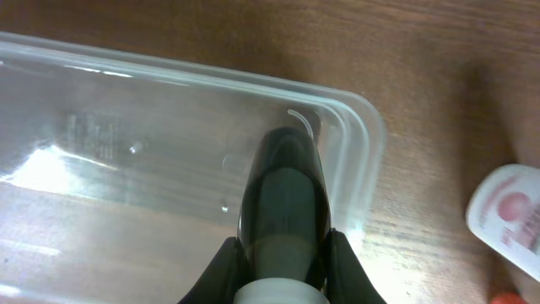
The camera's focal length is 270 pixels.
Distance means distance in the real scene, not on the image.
how far away is pixel x=234, y=112 from pixel x=346, y=30
4.1 inches
Guess how far pixel x=234, y=112 is from the lens.
8.6 inches
Relative to the camera, is pixel x=494, y=118 nearer than pixel x=520, y=229?
no
Determine whether pixel x=478, y=143 is located at a distance greater than 4 inches from the camera.
yes
How far from the camera would you say pixel x=44, y=121 is?
9.1 inches
dist pixel x=520, y=229 to pixel x=494, y=118?
3.3 inches
